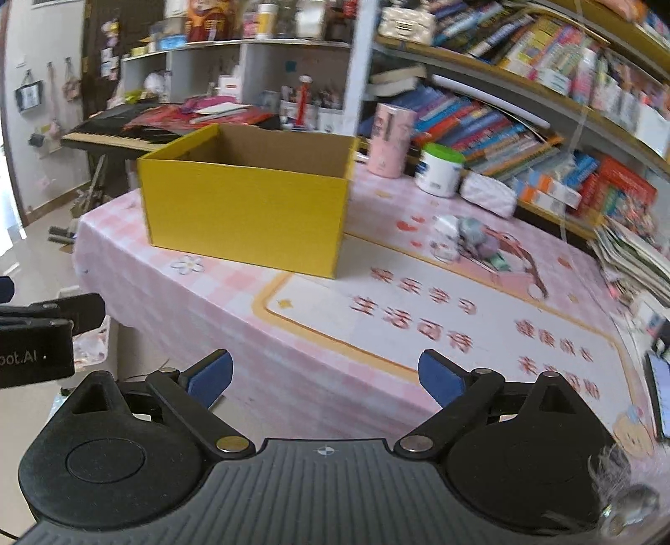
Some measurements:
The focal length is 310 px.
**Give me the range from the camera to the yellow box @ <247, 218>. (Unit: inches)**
It's 13.0 in away.

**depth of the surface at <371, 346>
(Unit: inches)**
Approximately 11.6 in.

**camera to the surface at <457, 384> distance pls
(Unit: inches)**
Roughly 3.8 in.

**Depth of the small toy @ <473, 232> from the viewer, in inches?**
It's about 16.7 in away.

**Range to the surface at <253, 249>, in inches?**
Roughly 14.0 in.

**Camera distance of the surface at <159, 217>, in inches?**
Roughly 13.5 in.

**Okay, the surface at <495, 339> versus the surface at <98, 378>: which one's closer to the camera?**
The nearer one is the surface at <98, 378>.

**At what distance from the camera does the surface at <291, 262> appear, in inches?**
About 14.1 in.

